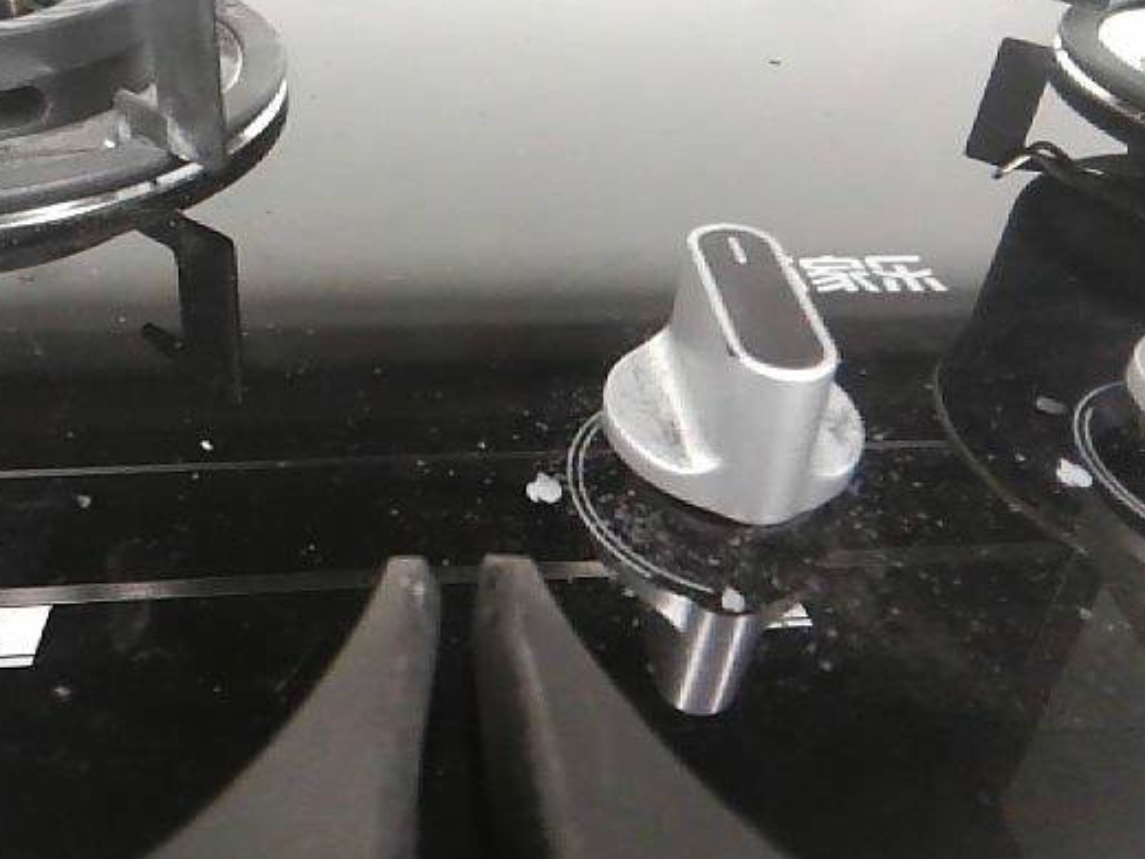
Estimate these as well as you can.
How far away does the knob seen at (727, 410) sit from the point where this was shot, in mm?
approx. 165 mm
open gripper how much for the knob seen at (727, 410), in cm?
approx. 3.8 cm
